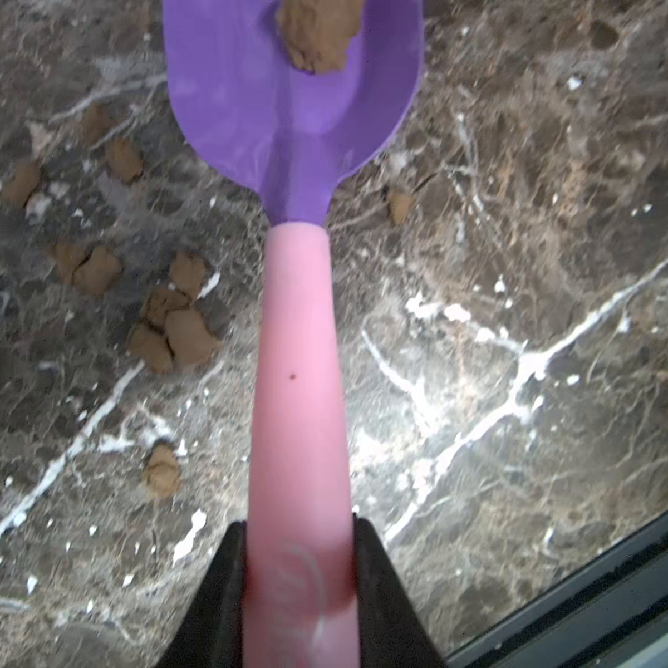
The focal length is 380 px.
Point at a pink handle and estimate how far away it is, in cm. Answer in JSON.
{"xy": [299, 606], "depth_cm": 7.0}
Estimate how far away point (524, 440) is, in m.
0.217
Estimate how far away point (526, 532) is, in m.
0.219
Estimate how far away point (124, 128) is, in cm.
20.7
